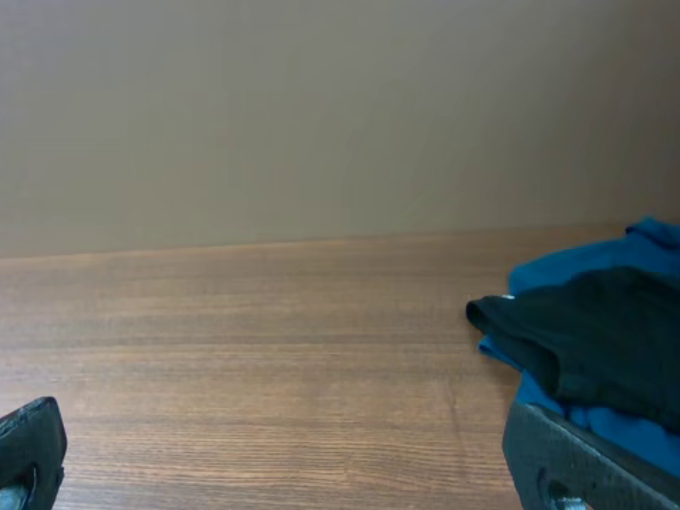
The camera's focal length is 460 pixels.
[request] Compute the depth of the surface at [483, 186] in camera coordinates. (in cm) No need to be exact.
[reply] 59 cm
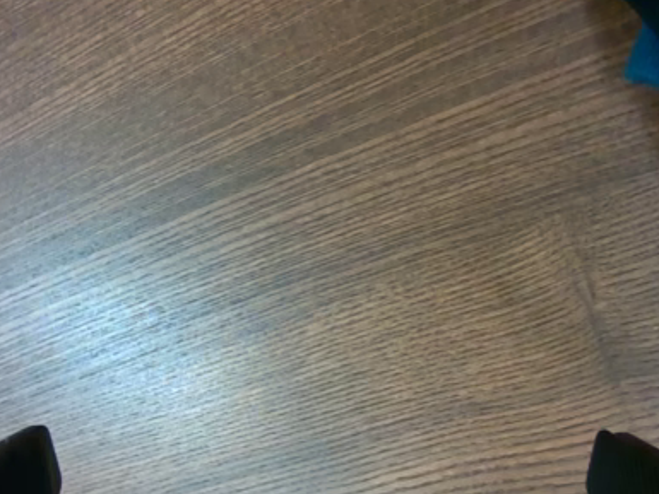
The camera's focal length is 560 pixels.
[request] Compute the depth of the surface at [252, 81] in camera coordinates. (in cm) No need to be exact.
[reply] 20 cm
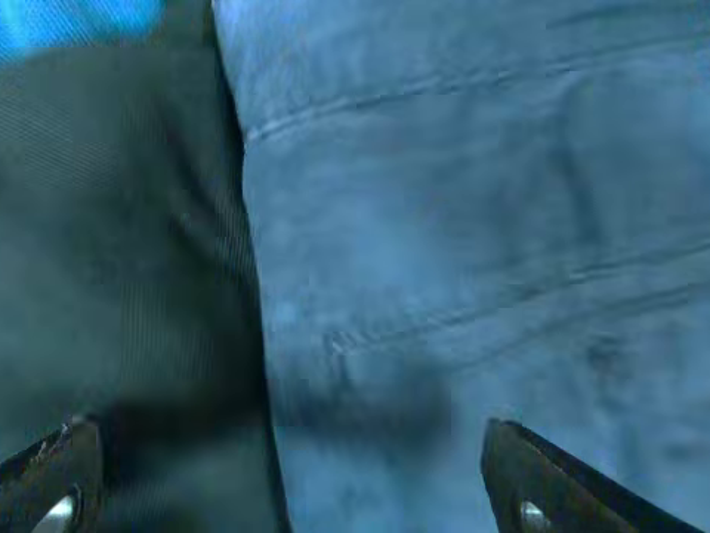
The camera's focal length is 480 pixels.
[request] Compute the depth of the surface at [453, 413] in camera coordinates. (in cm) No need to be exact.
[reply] 12 cm
